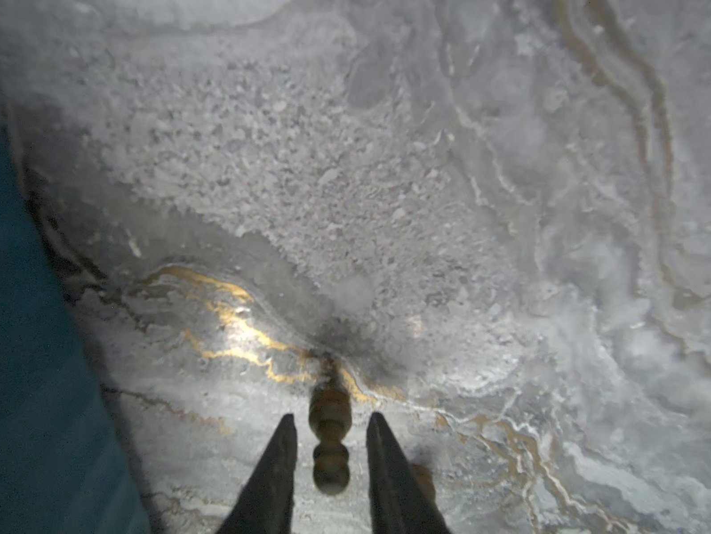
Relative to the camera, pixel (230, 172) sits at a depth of seventy-eight millimetres.
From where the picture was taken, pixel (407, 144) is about eighty-one millimetres away.
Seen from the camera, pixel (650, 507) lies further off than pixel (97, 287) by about sixty-three millimetres.
